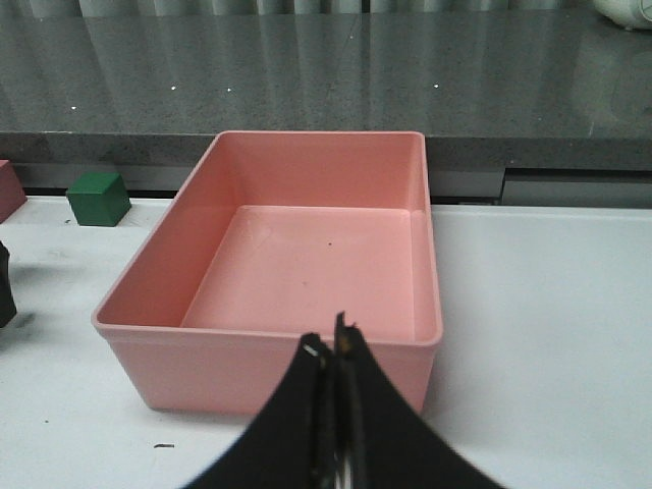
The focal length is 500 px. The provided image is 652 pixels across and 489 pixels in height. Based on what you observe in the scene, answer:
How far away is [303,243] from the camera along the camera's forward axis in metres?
0.579

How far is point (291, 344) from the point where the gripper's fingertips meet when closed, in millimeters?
227

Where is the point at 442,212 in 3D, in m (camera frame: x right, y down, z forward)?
(0.148, -0.025, 0.622)

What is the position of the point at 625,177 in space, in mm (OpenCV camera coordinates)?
(359, -65, 602)

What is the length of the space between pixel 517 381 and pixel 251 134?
1.258ft

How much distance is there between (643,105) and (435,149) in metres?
0.274

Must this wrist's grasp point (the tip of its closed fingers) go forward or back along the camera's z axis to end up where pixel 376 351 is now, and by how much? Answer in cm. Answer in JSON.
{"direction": "forward", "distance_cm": 21.6}

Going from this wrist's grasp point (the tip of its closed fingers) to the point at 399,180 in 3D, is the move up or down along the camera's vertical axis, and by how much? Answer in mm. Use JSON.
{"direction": "up", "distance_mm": 94}

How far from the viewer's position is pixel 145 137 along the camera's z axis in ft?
2.058

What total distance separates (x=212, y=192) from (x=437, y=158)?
10.66 inches

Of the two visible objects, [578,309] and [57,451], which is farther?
[578,309]

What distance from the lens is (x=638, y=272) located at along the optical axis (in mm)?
521

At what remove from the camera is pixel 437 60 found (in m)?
0.805

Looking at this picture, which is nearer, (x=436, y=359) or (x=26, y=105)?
(x=436, y=359)

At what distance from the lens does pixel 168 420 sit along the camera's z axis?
1.336ft

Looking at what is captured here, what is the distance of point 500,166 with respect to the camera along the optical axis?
0.604 metres

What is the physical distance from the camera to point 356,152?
1.932ft

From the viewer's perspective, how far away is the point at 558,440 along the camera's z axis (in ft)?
1.241

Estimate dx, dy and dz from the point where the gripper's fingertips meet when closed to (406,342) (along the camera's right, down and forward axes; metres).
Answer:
(0.051, 0.039, 0.208)

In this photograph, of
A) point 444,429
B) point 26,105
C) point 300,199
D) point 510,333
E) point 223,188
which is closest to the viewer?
point 444,429

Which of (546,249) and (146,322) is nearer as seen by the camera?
(146,322)

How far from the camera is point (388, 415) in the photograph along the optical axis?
0.258ft

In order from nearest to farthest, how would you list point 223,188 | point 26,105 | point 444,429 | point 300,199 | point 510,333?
point 444,429, point 510,333, point 223,188, point 300,199, point 26,105

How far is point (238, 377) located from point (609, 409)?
0.289 meters

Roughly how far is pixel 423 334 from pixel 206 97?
0.480m

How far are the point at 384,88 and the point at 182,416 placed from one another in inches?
20.26

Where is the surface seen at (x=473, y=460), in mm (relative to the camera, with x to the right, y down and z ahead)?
(109, 166, 368)
